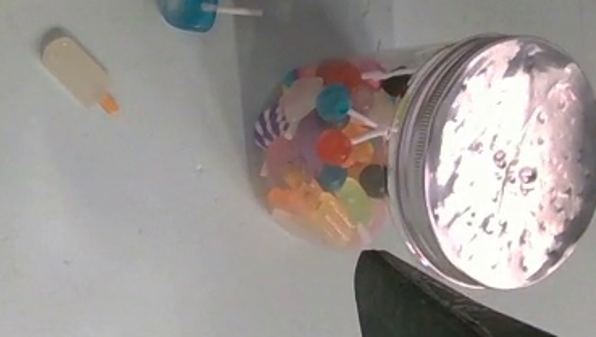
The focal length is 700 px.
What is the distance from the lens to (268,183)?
29.4 centimetres

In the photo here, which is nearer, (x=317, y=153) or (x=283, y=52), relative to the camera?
(x=317, y=153)

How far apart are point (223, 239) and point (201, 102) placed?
6.0 centimetres

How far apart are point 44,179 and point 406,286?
170mm

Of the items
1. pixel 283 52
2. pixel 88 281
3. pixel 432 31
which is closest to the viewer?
pixel 88 281

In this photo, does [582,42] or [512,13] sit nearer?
[512,13]

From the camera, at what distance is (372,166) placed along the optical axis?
0.832 ft

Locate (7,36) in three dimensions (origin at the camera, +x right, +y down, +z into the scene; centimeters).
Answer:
(-10.5, -4.8, 23.9)

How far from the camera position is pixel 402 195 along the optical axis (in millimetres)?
228

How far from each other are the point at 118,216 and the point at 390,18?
0.16 m

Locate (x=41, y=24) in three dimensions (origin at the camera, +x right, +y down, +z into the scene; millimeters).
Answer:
(-95, -54, 246)

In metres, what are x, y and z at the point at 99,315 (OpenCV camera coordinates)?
(-0.079, 0.059, 0.267)

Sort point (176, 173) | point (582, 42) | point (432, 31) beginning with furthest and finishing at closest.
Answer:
point (582, 42)
point (432, 31)
point (176, 173)

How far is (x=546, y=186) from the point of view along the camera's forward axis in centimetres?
25.3

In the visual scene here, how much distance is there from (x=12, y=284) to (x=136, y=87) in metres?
0.09

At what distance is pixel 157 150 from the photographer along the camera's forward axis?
27.7cm

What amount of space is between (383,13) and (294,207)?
11.1cm

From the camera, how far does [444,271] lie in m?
0.24

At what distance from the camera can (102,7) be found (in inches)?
10.23

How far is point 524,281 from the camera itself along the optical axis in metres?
0.25

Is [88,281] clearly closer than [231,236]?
Yes

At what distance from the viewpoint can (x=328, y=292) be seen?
1.099 ft

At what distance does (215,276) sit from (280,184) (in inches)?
1.94
